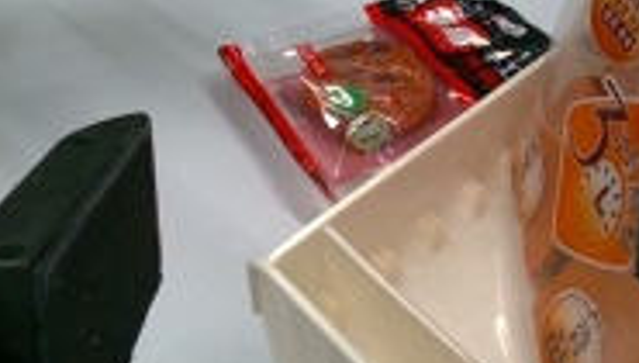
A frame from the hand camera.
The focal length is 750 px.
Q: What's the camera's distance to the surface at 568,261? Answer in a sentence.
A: The surface at 568,261 is at a depth of 0.239 metres.
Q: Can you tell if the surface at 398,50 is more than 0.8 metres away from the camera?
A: no
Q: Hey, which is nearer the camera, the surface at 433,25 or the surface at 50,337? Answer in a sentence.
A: Of the surface at 50,337 and the surface at 433,25, the one nearer the lens is the surface at 50,337.
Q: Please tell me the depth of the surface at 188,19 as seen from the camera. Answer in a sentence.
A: The surface at 188,19 is at a depth of 0.419 metres.
